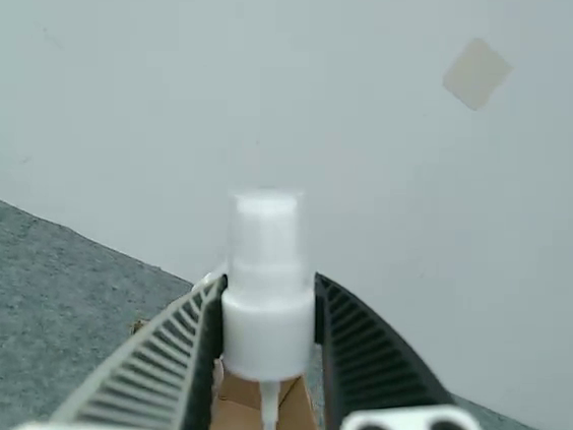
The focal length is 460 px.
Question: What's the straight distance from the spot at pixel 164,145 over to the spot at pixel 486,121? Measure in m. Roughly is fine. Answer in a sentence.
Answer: The distance separating the spot at pixel 164,145 and the spot at pixel 486,121 is roughly 0.36 m.

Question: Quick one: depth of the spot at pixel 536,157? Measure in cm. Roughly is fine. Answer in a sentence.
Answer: The camera sees the spot at pixel 536,157 at a depth of 51 cm.

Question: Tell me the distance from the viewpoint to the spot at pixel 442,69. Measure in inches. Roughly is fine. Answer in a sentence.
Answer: From the lens, the spot at pixel 442,69 is about 19 in away.

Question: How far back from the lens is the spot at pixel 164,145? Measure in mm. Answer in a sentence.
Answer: From where the picture was taken, the spot at pixel 164,145 is about 514 mm away.

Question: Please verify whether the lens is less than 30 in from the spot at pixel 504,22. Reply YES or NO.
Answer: YES

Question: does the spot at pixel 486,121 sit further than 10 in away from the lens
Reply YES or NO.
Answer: YES

